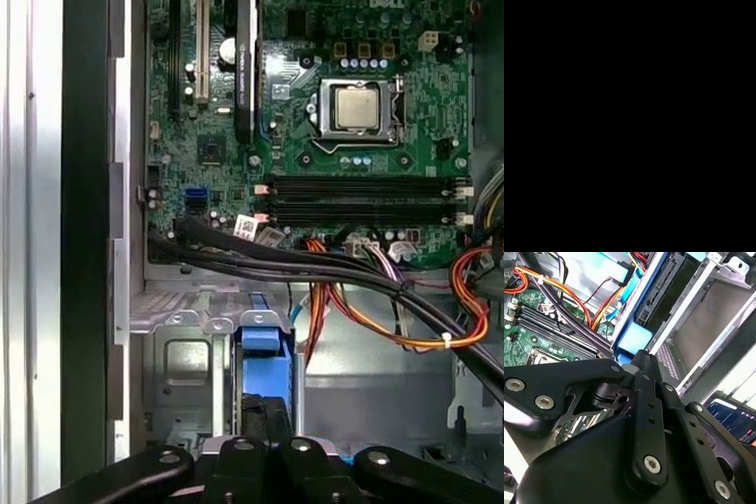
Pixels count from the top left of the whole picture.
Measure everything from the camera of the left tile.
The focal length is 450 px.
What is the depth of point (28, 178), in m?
0.35
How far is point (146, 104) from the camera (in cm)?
33.8
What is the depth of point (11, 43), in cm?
35.4
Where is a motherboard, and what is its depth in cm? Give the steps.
Location: (327, 108)
Opposite edges: (148, 114), (468, 114)
Apparent size = 468 - 148 = 320 px
Real size ~ 24.3 cm
Distance = focal length * real size / apparent size = 450 * 24.3 / 320 = 34.2 cm
